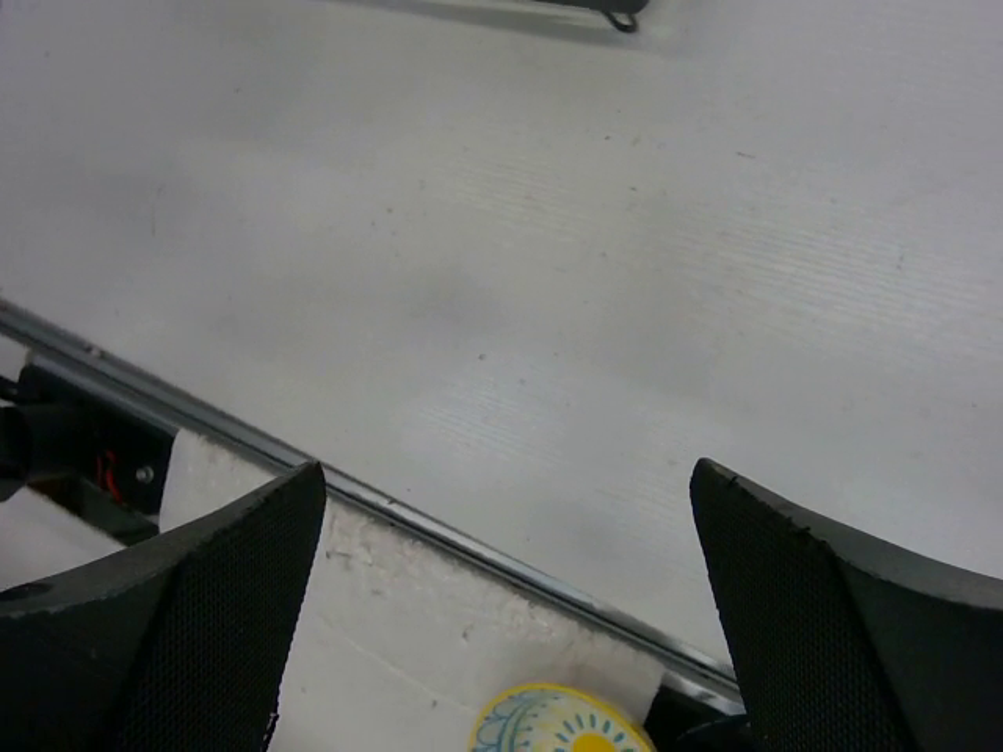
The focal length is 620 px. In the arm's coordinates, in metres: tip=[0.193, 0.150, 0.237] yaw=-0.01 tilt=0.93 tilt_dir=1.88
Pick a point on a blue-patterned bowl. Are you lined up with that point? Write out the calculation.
Blue-patterned bowl: at (538, 716)
Going straight down, the gripper lands at: (661, 413)
Offset right in the image: about -0.073 m
Offset up in the image: about -0.192 m
Image right, in the arm's axes = (cos(yaw), sin(yaw)) = (cos(-0.01), sin(-0.01)) = (1.000, -0.010)
Image up, in the arm's axes = (-sin(yaw), cos(yaw)) = (0.010, 1.000)
Move = offset right * image right + offset up * image up = -0.073 * (1.000, -0.010) + (-0.192) * (0.010, 1.000) = (-0.075, -0.191) m
New position = tip + move = (0.193, 0.150) + (-0.075, -0.191) = (0.118, -0.041) m
Distance to move = sqrt((-0.075)^2 + (-0.191)^2) = 0.205 m
Lined up (within 0.02 m)? 0.205 >= 0.02, so no
